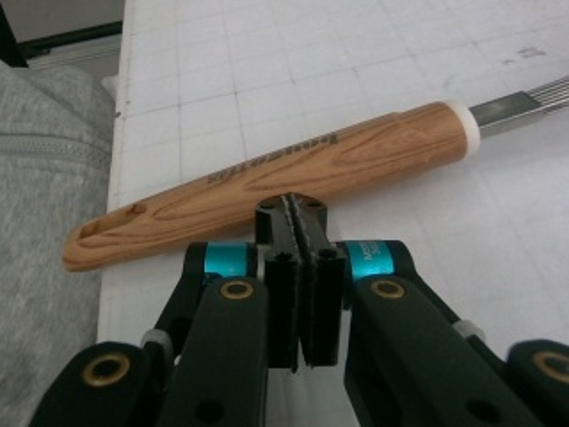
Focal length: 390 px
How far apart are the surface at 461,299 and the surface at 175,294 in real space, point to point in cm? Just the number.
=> 7.4
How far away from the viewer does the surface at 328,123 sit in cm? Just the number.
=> 14.1
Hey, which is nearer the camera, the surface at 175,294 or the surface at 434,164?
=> surface at 175,294
